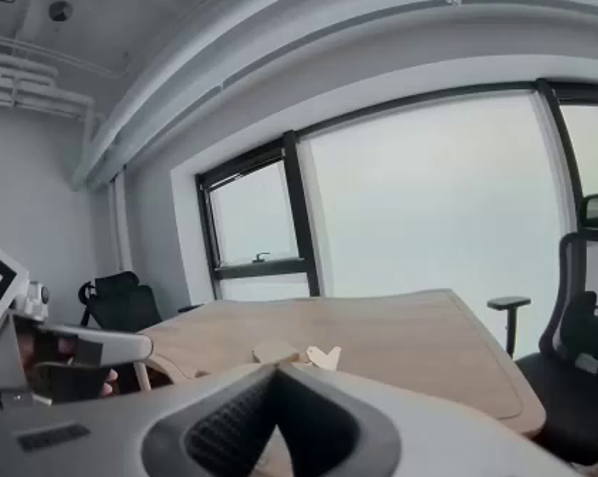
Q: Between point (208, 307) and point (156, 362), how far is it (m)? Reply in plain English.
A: Around 0.71 meters, point to point.
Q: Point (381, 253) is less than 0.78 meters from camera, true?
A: nope
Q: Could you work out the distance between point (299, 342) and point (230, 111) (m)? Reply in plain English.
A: About 1.40 meters.
